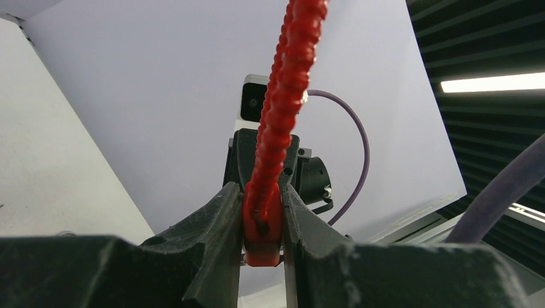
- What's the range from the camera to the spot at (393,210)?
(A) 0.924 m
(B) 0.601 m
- (A)
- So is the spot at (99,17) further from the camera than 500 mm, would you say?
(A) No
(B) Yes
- (B)
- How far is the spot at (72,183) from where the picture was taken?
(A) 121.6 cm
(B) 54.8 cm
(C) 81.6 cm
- (B)
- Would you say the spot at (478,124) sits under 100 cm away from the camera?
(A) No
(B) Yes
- (A)
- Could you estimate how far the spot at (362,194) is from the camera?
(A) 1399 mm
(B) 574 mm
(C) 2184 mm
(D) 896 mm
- (D)
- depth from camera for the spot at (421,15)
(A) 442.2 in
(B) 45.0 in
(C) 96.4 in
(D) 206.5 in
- (C)
